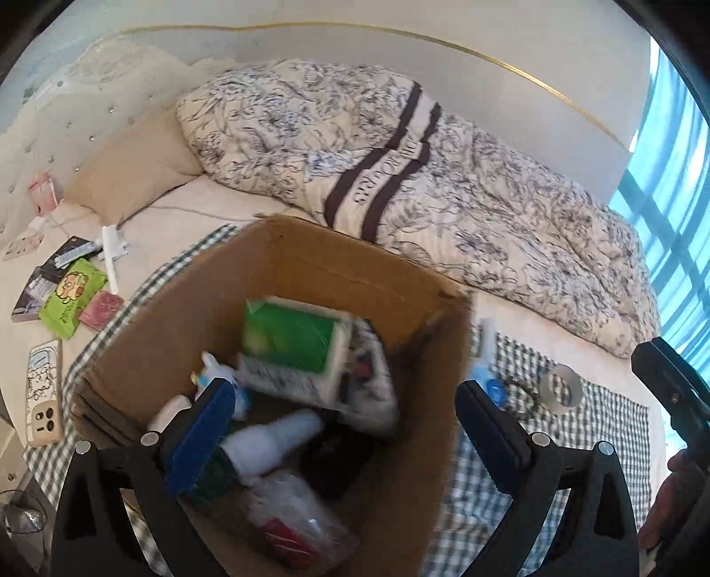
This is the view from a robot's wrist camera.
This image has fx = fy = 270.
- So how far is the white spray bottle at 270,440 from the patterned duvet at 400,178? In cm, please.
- 59.3 cm
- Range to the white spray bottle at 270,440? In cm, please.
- 20.8 cm
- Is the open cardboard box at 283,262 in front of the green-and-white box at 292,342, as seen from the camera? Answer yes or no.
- no
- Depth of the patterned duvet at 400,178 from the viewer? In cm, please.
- 58.7 cm
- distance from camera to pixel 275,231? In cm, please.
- 27.6 cm
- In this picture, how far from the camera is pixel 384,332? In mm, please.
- 310 mm
